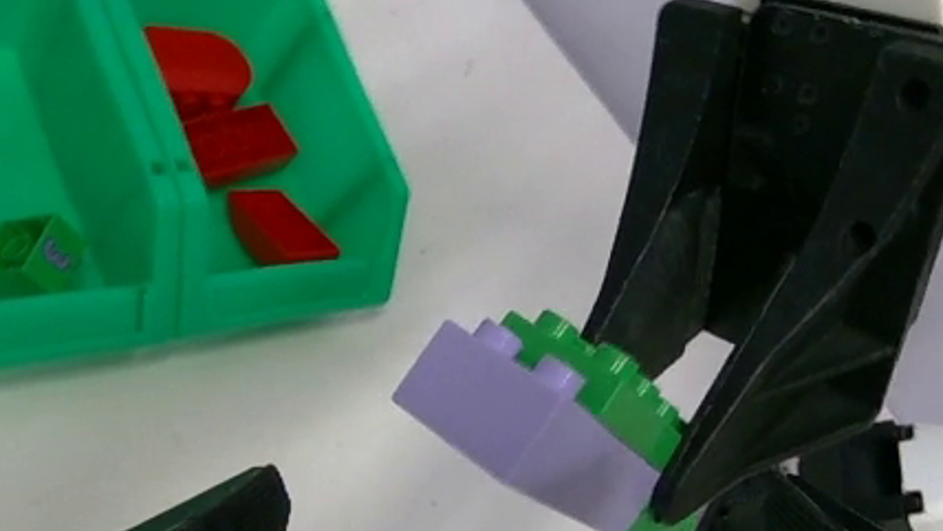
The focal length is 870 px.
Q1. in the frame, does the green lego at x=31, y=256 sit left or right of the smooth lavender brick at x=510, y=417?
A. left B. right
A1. A

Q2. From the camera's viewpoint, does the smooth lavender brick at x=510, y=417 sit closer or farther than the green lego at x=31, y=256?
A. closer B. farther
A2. A

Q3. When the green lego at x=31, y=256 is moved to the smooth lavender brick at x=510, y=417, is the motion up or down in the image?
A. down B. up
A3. A

